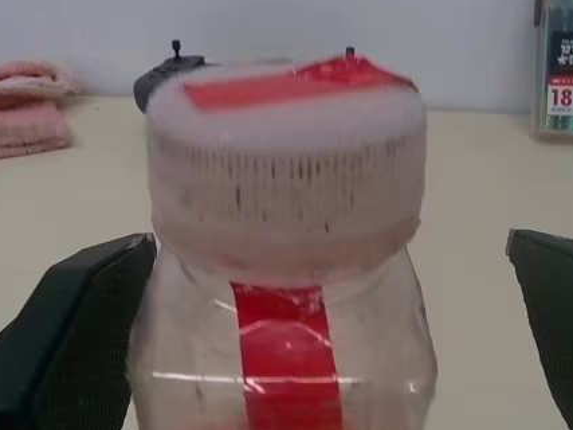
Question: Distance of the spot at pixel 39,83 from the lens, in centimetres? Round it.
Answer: Somewhere near 52 centimetres.

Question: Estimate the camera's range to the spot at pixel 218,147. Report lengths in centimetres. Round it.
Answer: Depth: 6 centimetres.

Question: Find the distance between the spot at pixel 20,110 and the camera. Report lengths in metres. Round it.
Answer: Approximately 0.51 metres.

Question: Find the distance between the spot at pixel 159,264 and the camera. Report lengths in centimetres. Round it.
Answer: The camera is 9 centimetres from the spot at pixel 159,264.

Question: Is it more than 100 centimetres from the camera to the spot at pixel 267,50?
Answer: no

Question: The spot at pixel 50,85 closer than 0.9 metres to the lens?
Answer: yes

